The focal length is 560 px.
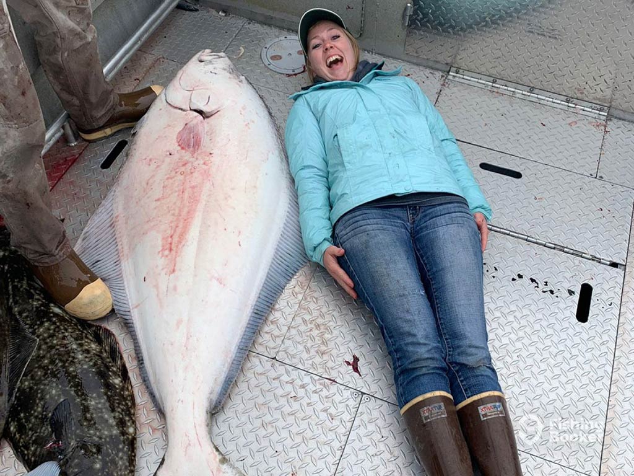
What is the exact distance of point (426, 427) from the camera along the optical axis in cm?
155

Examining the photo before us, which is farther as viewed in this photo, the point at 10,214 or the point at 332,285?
the point at 332,285

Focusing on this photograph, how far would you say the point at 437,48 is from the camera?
273cm

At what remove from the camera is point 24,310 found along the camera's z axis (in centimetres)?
174

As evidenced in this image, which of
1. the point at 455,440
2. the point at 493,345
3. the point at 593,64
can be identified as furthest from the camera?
the point at 593,64

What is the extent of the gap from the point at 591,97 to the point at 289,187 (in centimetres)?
157

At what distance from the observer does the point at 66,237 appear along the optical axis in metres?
1.81

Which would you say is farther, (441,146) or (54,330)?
(441,146)

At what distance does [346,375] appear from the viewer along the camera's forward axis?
1.86 metres

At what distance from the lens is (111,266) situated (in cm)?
187

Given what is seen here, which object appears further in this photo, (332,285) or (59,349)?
(332,285)

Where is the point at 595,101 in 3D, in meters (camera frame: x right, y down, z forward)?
(1.32, -0.64, 2.63)

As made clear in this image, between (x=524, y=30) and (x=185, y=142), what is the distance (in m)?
1.61

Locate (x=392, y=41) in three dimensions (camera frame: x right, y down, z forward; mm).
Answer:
(382, -989, 2799)

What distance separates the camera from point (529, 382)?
72.6 inches

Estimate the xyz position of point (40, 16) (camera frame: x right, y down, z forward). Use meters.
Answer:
(-0.95, -0.76, 1.91)

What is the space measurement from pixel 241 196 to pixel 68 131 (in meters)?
1.01

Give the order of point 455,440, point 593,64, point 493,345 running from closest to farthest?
point 455,440 → point 493,345 → point 593,64

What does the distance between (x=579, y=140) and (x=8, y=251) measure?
238cm

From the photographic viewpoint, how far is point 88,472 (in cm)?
143

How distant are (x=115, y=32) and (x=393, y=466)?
2.28 metres

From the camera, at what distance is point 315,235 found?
6.21 feet

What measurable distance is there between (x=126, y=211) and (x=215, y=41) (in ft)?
4.53
